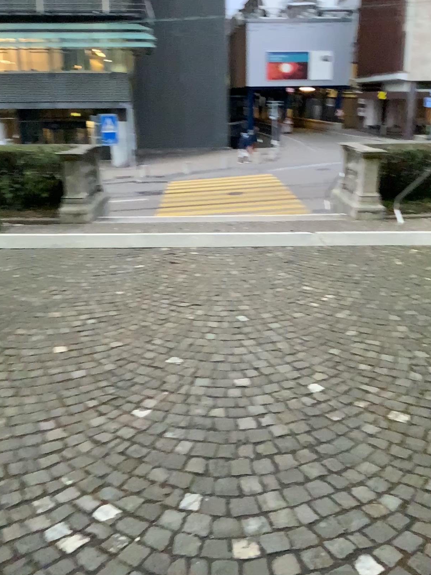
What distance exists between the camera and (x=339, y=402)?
9.74ft

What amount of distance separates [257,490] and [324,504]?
27 cm

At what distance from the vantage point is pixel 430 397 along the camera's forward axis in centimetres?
300

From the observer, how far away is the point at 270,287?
4.80 metres

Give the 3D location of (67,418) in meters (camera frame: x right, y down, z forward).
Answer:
(-0.73, 0.65, 2.85)

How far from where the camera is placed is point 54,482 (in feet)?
7.79

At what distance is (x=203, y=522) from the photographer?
2145mm

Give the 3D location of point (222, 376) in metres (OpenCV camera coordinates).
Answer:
(0.04, 0.50, 3.28)

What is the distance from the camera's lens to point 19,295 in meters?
4.66

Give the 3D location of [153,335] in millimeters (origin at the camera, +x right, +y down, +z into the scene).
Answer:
(-420, 324, 3844)

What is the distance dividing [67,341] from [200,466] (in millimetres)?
1652

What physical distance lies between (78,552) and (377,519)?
108cm

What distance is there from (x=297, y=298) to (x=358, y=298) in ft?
1.61

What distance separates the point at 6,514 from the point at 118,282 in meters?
2.90

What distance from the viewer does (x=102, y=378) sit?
10.7 ft

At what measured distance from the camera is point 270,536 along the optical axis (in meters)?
2.07

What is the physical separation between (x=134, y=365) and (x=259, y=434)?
3.35 feet

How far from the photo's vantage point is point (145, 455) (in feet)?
8.34
